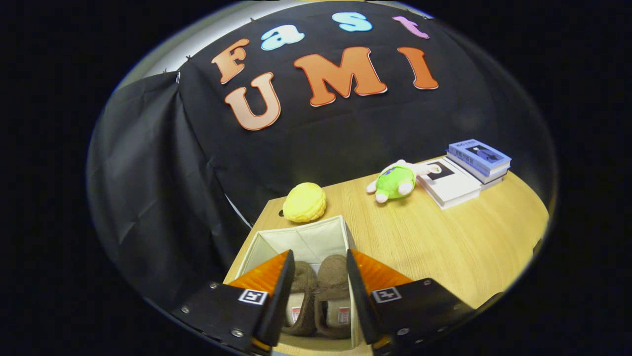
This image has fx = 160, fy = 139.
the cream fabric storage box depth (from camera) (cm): 30.6
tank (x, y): not in frame
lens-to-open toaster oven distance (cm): not in the image
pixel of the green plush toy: [395, 181]
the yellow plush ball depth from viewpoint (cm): 52.4
